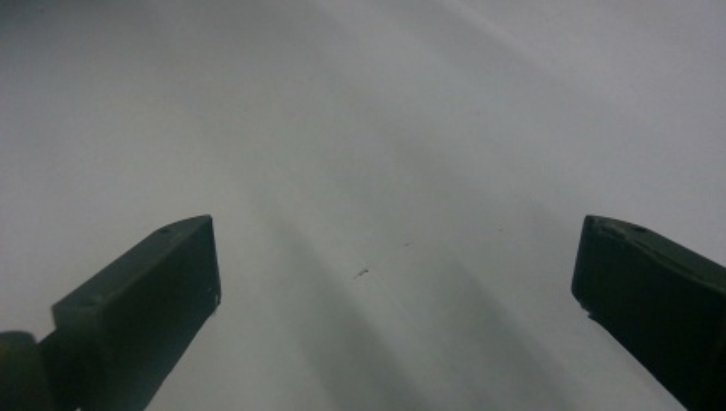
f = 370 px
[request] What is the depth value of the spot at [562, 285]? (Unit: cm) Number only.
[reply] 12.3
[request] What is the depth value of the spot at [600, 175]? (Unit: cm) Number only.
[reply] 13.9
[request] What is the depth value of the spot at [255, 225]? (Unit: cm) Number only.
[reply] 14.3
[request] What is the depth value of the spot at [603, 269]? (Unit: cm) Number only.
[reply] 8.0
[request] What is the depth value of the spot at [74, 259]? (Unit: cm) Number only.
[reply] 14.4
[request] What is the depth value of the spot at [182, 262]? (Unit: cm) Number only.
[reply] 7.8
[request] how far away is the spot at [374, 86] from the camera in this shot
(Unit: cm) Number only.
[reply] 16.7
